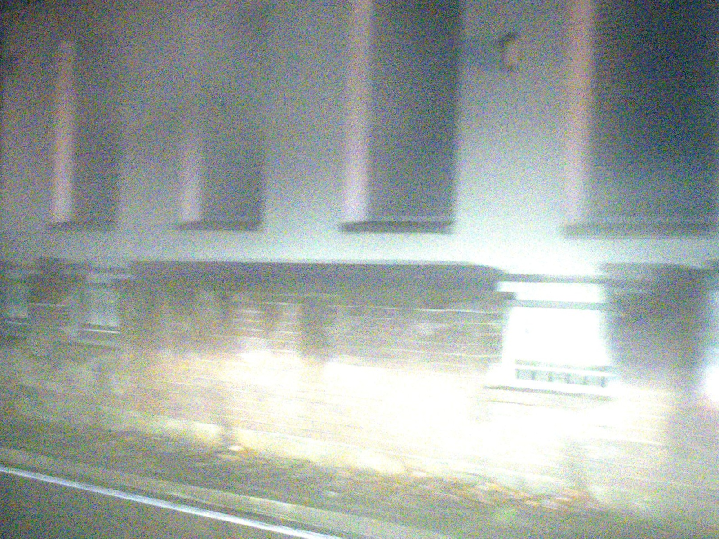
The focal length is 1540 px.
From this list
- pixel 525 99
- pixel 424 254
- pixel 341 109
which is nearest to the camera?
pixel 525 99

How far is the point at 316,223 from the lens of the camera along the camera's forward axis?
40.4ft

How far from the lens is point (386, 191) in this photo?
39.4ft

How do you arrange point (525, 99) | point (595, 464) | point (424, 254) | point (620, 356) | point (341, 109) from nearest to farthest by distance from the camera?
point (595, 464) < point (620, 356) < point (525, 99) < point (424, 254) < point (341, 109)

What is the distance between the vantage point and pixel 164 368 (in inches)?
462

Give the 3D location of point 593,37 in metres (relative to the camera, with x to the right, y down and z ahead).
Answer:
(1.54, -1.52, 10.11)

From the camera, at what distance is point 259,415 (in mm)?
10750

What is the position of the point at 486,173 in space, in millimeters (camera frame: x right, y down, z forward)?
(894, -669, 10776)

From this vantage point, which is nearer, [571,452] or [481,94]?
[571,452]

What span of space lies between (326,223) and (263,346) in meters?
1.81

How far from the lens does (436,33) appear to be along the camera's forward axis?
11.7 metres

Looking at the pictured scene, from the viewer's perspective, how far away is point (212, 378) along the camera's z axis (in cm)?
1120

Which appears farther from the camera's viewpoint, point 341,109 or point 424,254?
point 341,109

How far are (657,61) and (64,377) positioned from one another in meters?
5.73

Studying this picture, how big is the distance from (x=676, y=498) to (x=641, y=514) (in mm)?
260

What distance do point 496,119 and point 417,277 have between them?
1.37 metres

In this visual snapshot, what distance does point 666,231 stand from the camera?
31.8 ft

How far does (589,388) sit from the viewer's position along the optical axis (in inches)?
394

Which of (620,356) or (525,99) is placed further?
(525,99)

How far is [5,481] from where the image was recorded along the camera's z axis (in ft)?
45.2

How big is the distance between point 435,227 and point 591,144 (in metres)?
1.69

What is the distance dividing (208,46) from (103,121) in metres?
2.04

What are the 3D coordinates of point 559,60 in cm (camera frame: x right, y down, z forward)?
(134, -139, 1025)
